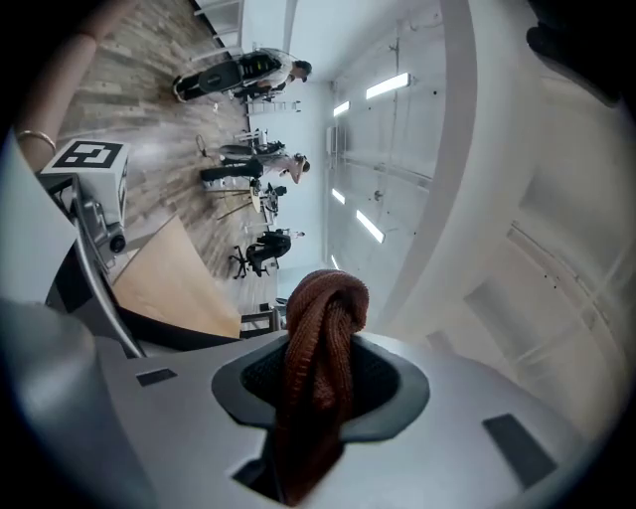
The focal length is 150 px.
How far is point 435,190 from where the picture was taken? Give it in metres.
Answer: 0.80
Can you tell how far point 239,229 is from the camera? Give it in metres.
Answer: 3.33
Estimate how far from the lens point 219,189 is. Give it in metres.
Answer: 2.38
How far off is point 391,232 from whoever took this picture? Give it in metres.
Answer: 3.89
